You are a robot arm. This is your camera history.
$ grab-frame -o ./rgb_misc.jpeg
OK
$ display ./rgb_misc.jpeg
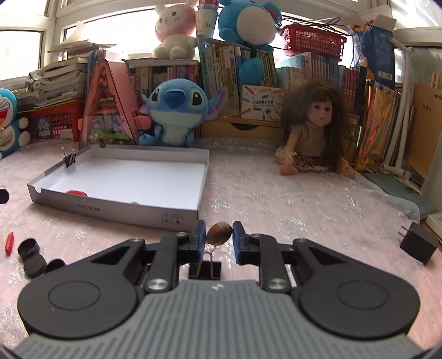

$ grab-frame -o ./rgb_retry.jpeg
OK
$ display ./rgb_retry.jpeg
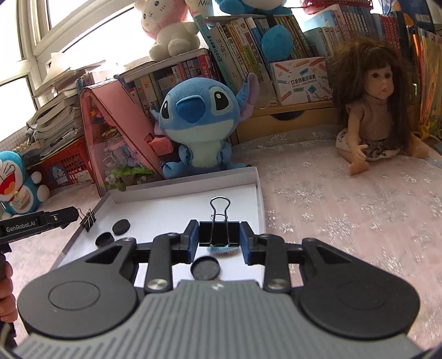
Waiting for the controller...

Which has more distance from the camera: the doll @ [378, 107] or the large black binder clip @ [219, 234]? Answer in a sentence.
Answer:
The doll lies farther out.
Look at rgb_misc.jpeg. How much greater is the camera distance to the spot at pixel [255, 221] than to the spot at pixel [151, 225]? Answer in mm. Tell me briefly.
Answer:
37 mm farther.
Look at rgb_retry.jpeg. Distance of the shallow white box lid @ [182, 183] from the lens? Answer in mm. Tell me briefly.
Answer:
349 mm, roughly.
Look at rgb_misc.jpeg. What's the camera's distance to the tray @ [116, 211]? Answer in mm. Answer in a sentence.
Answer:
It's 237 mm away.
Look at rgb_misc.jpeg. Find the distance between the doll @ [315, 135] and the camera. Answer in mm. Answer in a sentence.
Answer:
The doll @ [315, 135] sits about 453 mm away.
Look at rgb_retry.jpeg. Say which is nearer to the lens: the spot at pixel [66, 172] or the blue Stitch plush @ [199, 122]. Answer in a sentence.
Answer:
That's the blue Stitch plush @ [199, 122].
